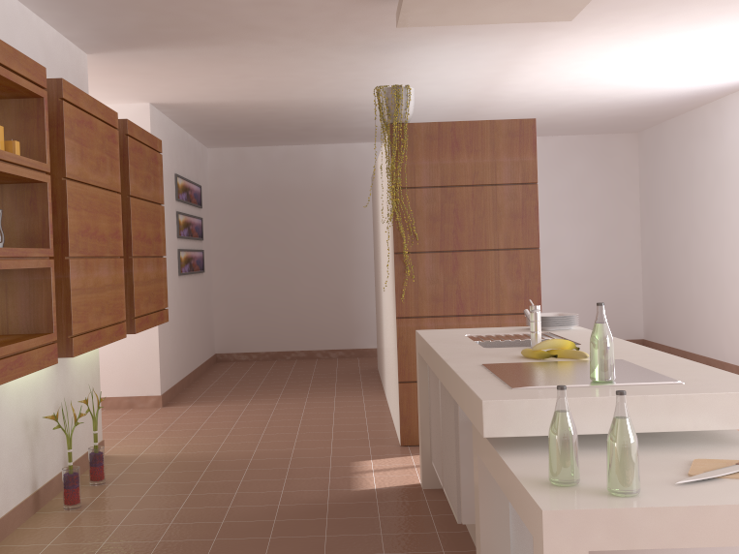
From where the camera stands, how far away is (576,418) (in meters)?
2.32

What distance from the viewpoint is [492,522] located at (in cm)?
275

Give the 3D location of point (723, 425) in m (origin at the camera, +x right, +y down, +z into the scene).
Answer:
(0.94, 0.40, 2.33)

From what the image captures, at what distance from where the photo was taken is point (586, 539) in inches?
72.6

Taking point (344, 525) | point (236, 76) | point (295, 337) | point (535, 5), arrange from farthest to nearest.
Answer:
point (295, 337)
point (236, 76)
point (535, 5)
point (344, 525)

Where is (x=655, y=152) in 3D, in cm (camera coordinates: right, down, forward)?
(313, -137, 955)

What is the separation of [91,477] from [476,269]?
8.34 feet

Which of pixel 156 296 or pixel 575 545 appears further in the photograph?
pixel 156 296

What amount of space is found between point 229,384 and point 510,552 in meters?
5.67

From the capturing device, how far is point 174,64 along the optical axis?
5.62 metres

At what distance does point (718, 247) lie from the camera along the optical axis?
806 cm

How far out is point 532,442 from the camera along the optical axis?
8.16ft

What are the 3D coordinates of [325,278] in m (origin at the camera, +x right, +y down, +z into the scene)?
(-0.51, 0.02, 10.02)

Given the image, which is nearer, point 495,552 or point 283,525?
point 495,552

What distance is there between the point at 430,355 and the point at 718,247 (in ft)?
17.4

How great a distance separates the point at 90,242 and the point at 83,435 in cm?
151

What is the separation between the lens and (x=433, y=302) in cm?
533

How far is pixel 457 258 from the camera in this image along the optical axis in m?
5.33

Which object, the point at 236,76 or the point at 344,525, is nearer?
the point at 344,525

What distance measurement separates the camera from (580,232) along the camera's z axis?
10.1m

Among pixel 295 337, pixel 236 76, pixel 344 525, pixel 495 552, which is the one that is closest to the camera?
pixel 495 552

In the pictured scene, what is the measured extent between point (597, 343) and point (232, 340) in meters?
7.84

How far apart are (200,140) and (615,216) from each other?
4828 millimetres
